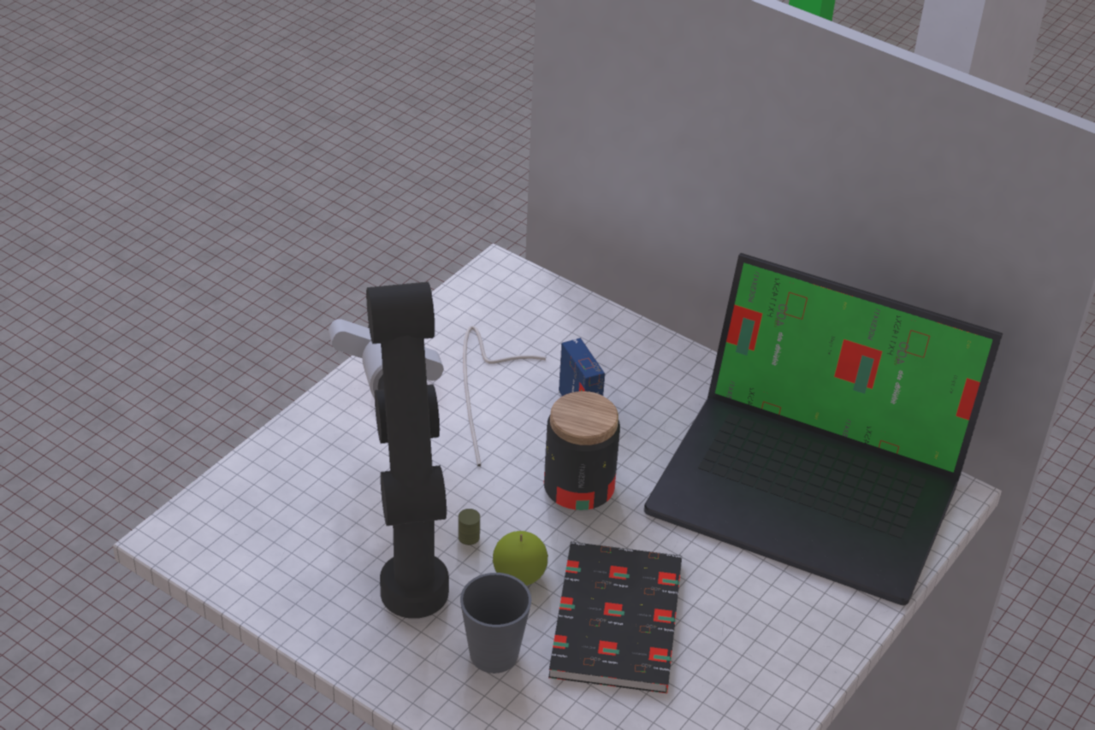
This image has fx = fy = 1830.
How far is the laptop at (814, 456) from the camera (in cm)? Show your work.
Physical size ≈ 35.0 cm
Opposite edges: (777, 561), (872, 293)
Size in pixels = √((872 - 777)² + (561 - 293)²) = 284 px
Distance = focal length × physical size / size in pixels = 1830 × 35.0 / 284 = 225.5 cm
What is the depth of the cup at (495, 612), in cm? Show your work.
Physical size ≈ 11.1 cm
Opposite edges: (495, 573), (495, 673)
Size in pixels = 673 - 573 = 100 px
Distance = focal length × physical size / size in pixels = 1830 × 11.1 / 100 = 203.1 cm
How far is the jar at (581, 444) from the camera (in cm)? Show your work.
Physical size ≈ 14.5 cm
Opposite edges: (578, 510), (585, 392)
Size in pixels = √((585 - 578)² + (510 - 392)²) = 118 px
Distance = focal length × physical size / size in pixels = 1830 × 14.5 / 118 = 224.9 cm
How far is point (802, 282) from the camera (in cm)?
226.4
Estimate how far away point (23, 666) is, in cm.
316.6
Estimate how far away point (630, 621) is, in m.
2.085
